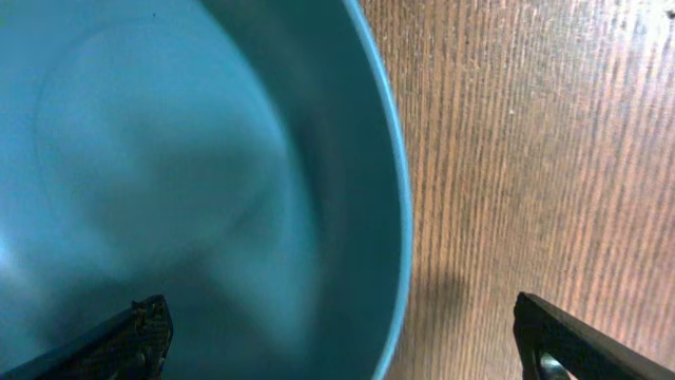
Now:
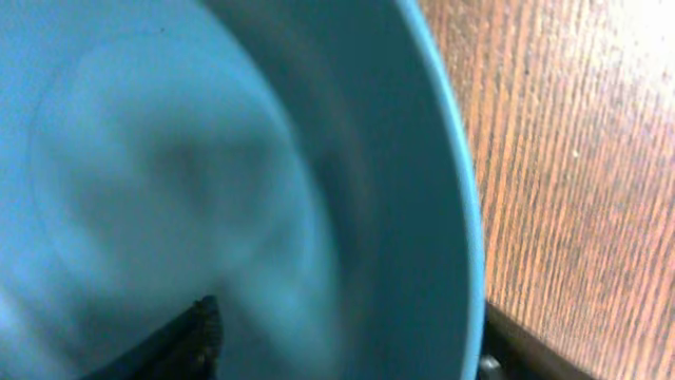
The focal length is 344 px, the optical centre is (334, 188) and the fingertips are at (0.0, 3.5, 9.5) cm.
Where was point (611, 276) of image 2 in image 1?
[546, 218]
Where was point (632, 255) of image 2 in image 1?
[562, 200]
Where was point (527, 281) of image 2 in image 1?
[478, 225]
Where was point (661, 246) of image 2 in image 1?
[586, 189]
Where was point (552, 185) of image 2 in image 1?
[494, 140]
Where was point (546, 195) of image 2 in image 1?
[490, 150]
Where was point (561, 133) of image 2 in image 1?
[499, 94]
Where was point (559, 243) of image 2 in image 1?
[503, 191]
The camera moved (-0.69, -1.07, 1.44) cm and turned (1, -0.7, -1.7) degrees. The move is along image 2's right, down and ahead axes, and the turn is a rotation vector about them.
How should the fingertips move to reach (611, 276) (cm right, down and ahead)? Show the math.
Same point in image 1: (546, 218)
Lens distortion: small
Without the rotation = (546, 218) rotated by (-1, 0.7, 1.7) degrees = (551, 231)
Disparity in x = 551 − 611 = -60 px
Pixels from centre = 551 − 334 = 217 px
Depth = (focal length × move right − pixels from centre × move ahead) / disparity = (344 × (-0.69) − 217 × 1.44) / (-60) = (-237.36 − 312.48) / (-60) = -549.84 / (-60) = 9.2 cm
Right of the camera = (x − centre x) × depth / focal length = (611 − 334) × 9.2 / 344 = 7.4 cm
Down from the camera = (y − centre y) × depth / focal length = (276 − 188) × 9.2 / 344 = 2.4 cm
Offset = (right, down, depth) − fingertips = (7.4, 2.4, 9.2) − (0.0, 3.5, 9.5) = (7.4, -1.1, -0.3) cm
Between the fingers? no
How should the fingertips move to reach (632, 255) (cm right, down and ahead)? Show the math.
Same point in image 1: (562, 200)
Lens distortion: small
Without the rotation = (562, 200) rotated by (-1, 0.7, 1.7) degrees = (568, 213)
Disparity in x = 568 − 632 = -64 px
Pixels from centre = 568 − 334 = 234 px
Depth = (focal length × move right − pixels from centre × move ahead) / disparity = (344 × (-0.69) − 234 × 1.44) / (-64) = (-237.36 − 336.96) / (-64) = -574.32 / (-64) = 9.0 cm
Right of the camera = (x − centre x) × depth / focal length = (632 − 334) × 9.0 / 344 = 7.8 cm
Down from the camera = (y − centre y) × depth / focal length = (255 − 188) × 9.0 / 344 = 1.8 cm
Offset = (right, down, depth) − fingertips = (7.8, 1.8, 9.0) − (0.0, 3.5, 9.5) = (7.8, -1.7, -0.5) cm
Between the fingers? no
